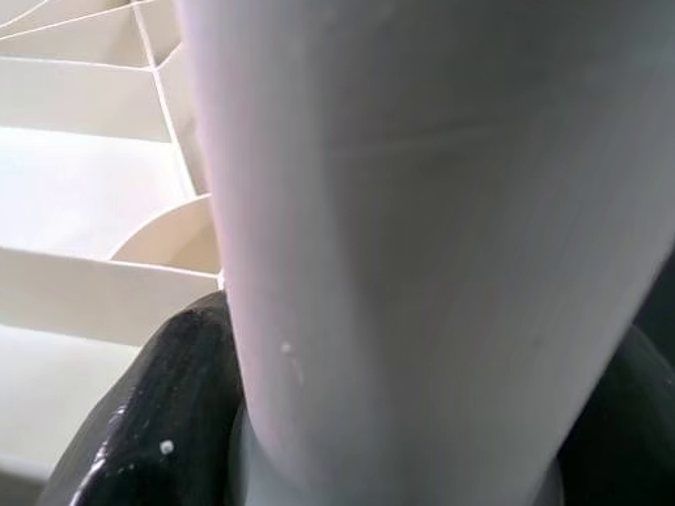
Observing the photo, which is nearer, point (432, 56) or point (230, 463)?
point (432, 56)

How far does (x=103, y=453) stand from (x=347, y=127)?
0.140ft

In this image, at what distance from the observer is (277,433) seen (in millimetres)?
60

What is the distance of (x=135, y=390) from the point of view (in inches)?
2.41

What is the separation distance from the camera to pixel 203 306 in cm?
7.2

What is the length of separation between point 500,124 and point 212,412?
4.6 cm

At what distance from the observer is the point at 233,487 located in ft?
0.219

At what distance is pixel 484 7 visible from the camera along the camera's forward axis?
40mm

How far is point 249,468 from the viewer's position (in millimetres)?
66

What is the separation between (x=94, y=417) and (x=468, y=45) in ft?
0.181

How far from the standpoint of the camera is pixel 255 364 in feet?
0.193

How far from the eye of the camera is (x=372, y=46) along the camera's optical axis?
4.3 cm

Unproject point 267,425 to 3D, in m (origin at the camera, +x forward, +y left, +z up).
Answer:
(0.061, 0.008, -0.020)

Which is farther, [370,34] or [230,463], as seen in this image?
[230,463]

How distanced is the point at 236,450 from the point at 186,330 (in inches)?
0.66

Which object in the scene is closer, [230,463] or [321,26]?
[321,26]

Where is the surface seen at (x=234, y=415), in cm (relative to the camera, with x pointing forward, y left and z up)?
(6.9, 1.3, -2.1)

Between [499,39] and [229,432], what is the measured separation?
0.055m

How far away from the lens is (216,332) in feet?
0.224

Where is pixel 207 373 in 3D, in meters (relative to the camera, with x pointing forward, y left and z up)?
(0.064, 0.016, -0.015)
